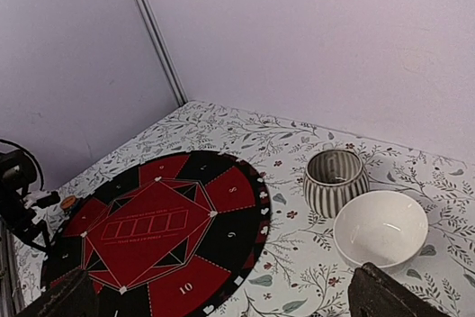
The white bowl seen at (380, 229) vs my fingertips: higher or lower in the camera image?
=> The white bowl seen at (380, 229) is higher in the camera image.
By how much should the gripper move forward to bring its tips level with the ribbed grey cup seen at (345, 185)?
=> Something like 24.9 cm.
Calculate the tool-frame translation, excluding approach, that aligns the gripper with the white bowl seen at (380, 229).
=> To line the gripper up with the white bowl seen at (380, 229) in its own frame, it should move 20.8 cm right and 17.4 cm down.
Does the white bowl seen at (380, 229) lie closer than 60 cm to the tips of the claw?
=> yes
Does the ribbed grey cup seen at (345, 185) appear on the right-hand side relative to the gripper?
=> yes
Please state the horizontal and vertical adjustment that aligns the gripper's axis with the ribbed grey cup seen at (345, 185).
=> Move the gripper 16.6 cm right and 14.0 cm down.
